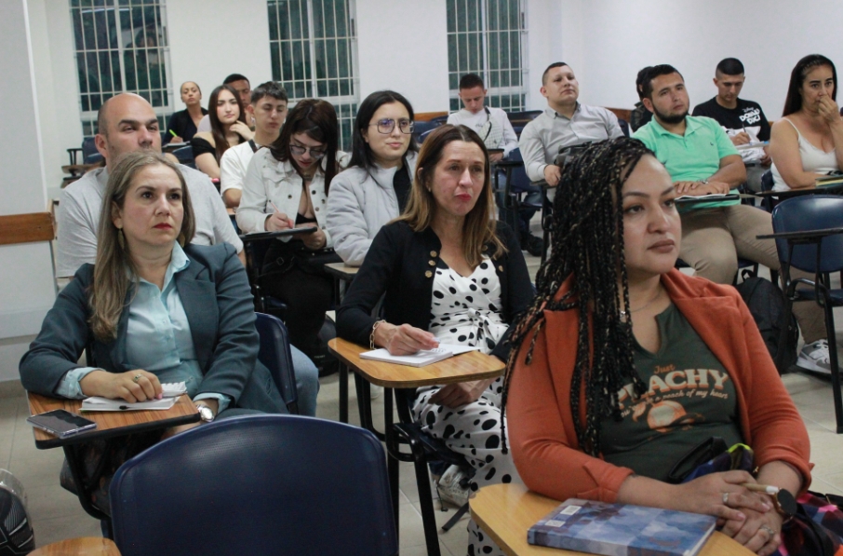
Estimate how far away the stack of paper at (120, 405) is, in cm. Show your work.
Endpoints: (81, 410), (186, 391)
Actual size ≈ 23.5 cm
Size in pixels = √((186 - 81)² + (410 - 391)²) = 107 px
Focal length ≈ 890 px
Distance from the camera = focal length · actual size / size in pixels = 890 · 23.5 / 107 = 195.5 cm
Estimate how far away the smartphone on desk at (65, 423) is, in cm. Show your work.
Endpoints: (27, 420), (96, 426)
Actual size ≈ 14.3 cm
Size in pixels = √((96 - 27)² + (426 - 420)²) = 69 px
Distance from the camera = focal length · actual size / size in pixels = 890 · 14.3 / 69 = 184.4 cm
